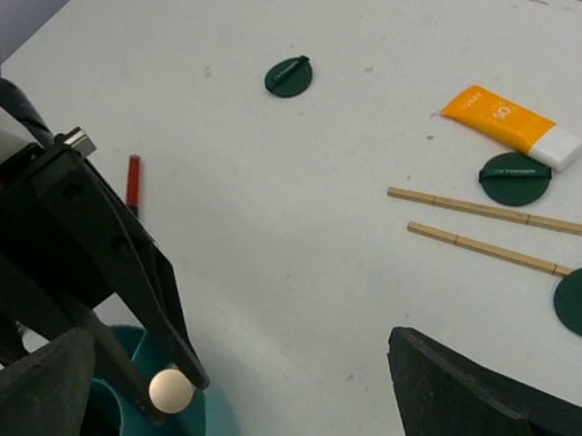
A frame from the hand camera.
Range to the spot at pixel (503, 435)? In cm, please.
8.5cm
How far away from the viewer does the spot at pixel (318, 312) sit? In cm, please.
42.2cm
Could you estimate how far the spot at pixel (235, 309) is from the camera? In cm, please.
43.8cm
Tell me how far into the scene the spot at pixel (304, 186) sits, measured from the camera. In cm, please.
49.2cm
